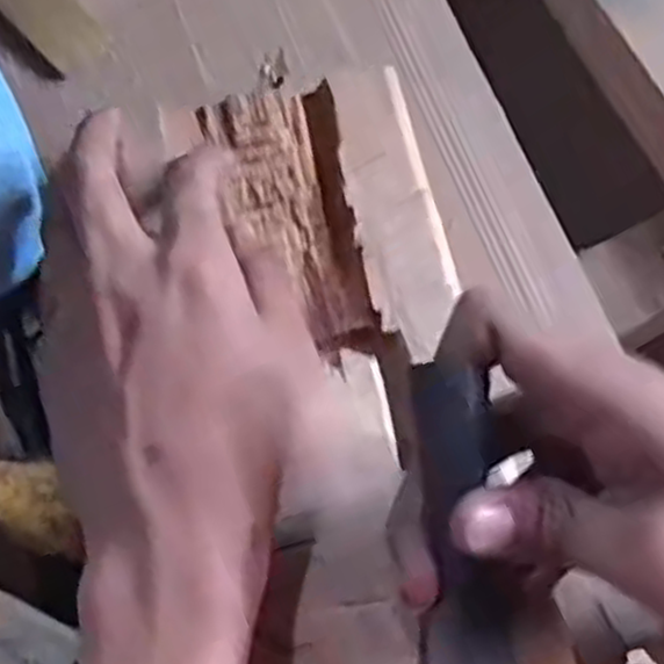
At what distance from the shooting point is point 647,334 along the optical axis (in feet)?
1.300

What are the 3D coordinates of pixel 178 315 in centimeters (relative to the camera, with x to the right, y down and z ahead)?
(-4.8, -0.5, 27.3)

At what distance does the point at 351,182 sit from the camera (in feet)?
1.140

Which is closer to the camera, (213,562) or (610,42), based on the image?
(213,562)

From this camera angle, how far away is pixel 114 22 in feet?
1.309

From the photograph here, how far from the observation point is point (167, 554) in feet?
0.838

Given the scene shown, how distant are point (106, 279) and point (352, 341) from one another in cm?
9.8

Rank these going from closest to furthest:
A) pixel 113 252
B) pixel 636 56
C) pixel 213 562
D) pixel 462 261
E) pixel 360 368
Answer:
pixel 213 562 → pixel 113 252 → pixel 360 368 → pixel 462 261 → pixel 636 56

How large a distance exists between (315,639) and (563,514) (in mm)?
97

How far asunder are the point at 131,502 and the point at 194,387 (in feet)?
0.129

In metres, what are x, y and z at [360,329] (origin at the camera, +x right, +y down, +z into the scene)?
(0.010, -0.001, 0.332)

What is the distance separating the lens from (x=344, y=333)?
1.099 feet

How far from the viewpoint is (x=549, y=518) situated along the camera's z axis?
235 mm

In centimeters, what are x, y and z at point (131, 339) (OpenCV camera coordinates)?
(-6.2, 0.2, 27.3)

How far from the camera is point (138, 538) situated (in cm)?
26.0

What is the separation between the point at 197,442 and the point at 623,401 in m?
0.121

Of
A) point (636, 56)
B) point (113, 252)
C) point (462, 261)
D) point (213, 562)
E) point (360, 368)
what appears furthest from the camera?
point (636, 56)

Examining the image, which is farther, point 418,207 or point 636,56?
point 636,56

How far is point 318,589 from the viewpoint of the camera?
0.956 ft

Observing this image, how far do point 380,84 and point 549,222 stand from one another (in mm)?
90

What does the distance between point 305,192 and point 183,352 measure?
0.357ft

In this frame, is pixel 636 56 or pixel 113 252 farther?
pixel 636 56

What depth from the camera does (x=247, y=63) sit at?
39.7 centimetres
